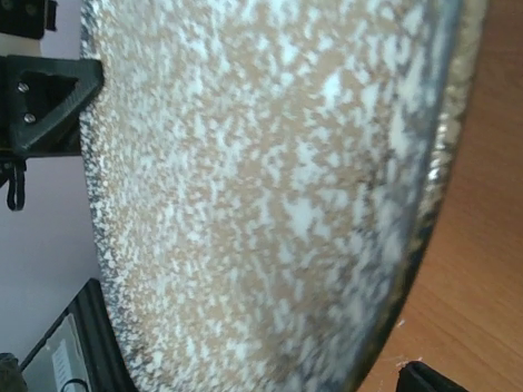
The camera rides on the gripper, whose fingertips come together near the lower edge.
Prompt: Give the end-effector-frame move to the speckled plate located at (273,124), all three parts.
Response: Right: 0.017 meters, up: 0.041 meters, forward: 0.053 meters

